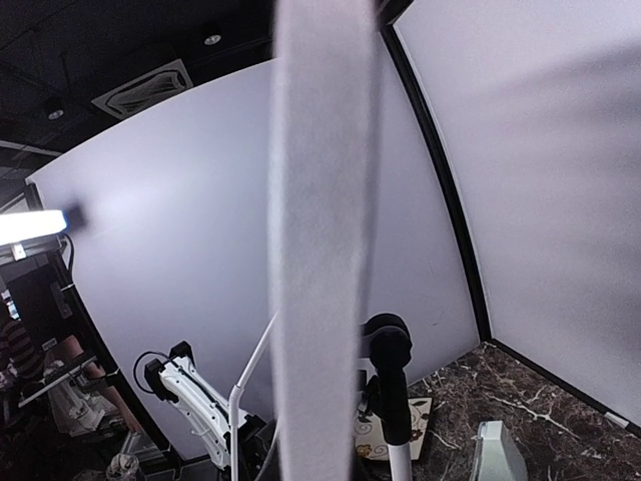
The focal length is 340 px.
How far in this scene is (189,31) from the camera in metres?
2.72

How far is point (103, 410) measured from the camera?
3.963 feet

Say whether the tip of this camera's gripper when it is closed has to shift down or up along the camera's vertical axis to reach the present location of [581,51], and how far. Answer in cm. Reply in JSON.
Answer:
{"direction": "up", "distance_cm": 33.0}

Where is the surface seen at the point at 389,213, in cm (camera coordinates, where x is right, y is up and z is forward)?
(19.9, 7.0, 85.8)

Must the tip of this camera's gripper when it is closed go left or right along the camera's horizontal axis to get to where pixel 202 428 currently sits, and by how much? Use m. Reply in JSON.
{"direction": "left", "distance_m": 0.211}

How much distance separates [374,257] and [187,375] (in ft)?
1.75

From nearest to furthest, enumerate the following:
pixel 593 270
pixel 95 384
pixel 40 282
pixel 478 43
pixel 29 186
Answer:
pixel 593 270, pixel 478 43, pixel 29 186, pixel 40 282, pixel 95 384

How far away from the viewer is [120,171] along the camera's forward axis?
72.1cm

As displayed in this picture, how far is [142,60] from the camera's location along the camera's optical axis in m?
2.58

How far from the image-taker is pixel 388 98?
818 millimetres

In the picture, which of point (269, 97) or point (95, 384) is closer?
point (269, 97)

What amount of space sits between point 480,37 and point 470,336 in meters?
0.83

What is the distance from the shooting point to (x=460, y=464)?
55.5 centimetres

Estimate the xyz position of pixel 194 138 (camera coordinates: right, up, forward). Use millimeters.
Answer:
(-271, 239, 746)

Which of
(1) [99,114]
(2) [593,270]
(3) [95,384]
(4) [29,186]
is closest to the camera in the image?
(2) [593,270]

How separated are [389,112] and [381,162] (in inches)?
5.32

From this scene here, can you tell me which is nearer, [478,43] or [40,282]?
[478,43]

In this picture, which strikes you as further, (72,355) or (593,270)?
(72,355)

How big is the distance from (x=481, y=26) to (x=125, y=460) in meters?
1.39

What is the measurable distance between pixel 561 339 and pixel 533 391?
0.14 m

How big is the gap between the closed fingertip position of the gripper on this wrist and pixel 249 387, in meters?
0.84

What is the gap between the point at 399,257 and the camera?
2.881 feet

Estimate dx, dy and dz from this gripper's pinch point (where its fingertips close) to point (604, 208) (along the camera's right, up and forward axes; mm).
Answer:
(481, 105, 325)

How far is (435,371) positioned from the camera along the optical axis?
95.3 cm

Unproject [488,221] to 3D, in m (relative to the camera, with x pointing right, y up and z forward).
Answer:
(0.440, 0.048, 0.774)

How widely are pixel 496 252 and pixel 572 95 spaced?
1.538ft

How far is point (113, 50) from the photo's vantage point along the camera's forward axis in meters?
2.41
